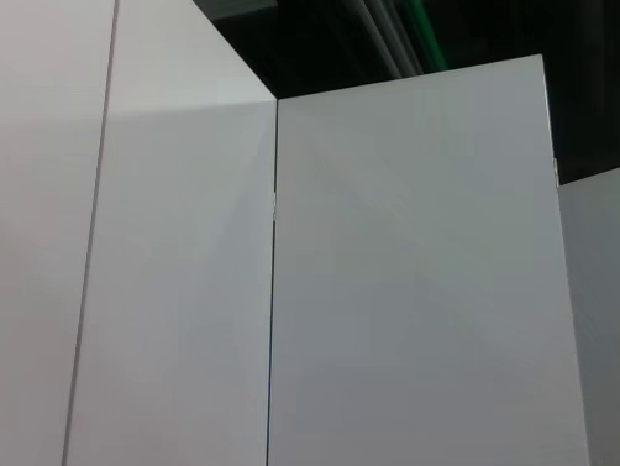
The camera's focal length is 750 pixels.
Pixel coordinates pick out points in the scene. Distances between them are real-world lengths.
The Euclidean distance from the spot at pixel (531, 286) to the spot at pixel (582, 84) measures 416.3cm.
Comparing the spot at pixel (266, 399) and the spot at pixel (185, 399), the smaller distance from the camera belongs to the spot at pixel (185, 399).
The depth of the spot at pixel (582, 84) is 473.2cm.
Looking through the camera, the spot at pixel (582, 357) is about 155.6cm away.
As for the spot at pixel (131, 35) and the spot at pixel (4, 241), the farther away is the spot at pixel (131, 35).
